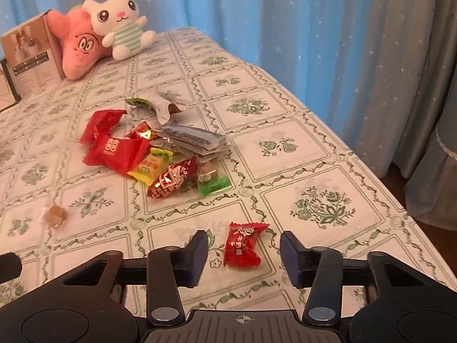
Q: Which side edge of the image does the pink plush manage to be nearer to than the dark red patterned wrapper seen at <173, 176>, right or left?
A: left
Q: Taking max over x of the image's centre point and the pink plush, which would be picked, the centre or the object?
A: the centre
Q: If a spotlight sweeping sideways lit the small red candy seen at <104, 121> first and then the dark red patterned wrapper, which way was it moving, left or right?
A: right
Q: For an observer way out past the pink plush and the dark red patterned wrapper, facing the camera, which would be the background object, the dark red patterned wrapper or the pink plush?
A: the dark red patterned wrapper
